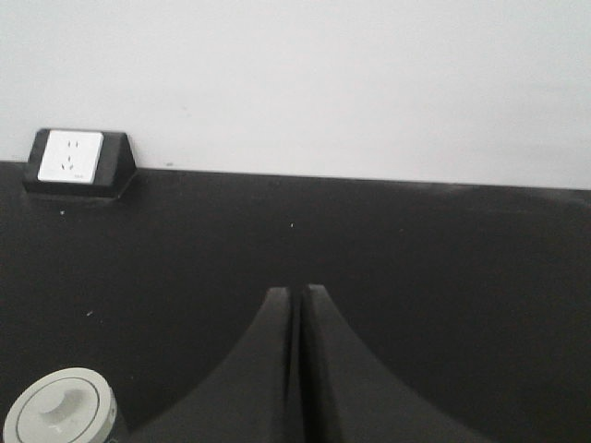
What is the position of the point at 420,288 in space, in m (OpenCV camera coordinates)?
(0.157, 0.102, 0.570)

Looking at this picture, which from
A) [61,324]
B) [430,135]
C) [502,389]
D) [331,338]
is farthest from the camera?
[430,135]

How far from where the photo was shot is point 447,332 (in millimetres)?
518

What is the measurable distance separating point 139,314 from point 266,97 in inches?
14.01

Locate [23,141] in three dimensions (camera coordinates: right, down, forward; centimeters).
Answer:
(-46.1, -11.1, 78.4)

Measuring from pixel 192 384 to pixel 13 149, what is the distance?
1.893ft

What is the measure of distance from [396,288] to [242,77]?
370 millimetres

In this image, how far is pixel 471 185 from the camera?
2.450 feet

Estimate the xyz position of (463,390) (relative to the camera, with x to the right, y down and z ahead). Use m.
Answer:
(0.169, 0.185, 0.462)

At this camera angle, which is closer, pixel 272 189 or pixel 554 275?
pixel 554 275

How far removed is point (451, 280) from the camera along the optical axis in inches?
22.89

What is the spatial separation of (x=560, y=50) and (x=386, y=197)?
11.96 inches

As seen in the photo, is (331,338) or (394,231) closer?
(331,338)

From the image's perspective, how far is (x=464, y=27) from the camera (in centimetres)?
60.1

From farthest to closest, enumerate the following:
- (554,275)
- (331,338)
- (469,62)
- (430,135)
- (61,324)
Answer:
(430,135) → (469,62) → (554,275) → (61,324) → (331,338)

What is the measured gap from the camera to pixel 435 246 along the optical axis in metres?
0.63

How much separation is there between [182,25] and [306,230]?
13.10 inches

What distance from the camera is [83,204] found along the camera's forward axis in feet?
2.33

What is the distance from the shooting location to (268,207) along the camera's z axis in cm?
70.0

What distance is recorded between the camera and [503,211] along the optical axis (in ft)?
2.27

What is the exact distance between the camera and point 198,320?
20.92 inches

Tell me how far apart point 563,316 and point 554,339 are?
41 millimetres

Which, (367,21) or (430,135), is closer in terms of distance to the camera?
(367,21)
